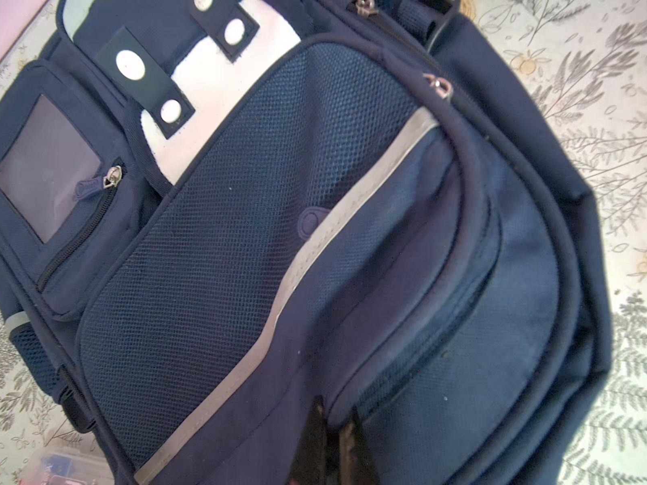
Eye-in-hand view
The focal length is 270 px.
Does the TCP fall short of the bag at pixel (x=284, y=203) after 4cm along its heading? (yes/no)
yes
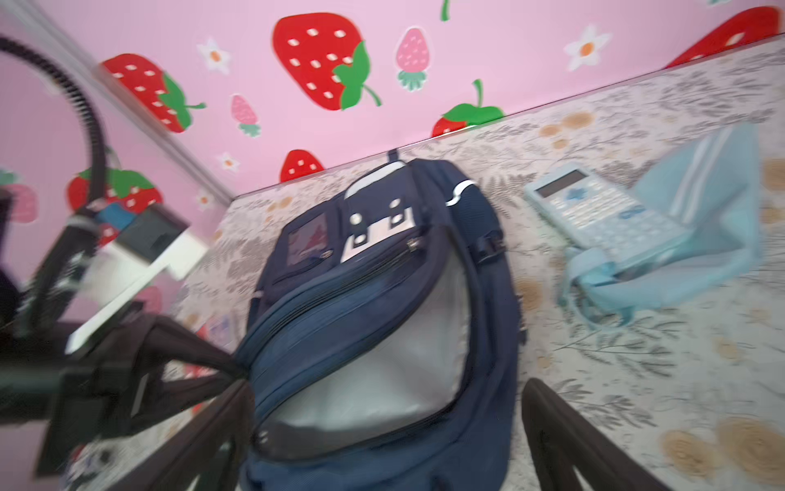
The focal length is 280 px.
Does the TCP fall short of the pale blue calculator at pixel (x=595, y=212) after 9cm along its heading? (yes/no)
yes
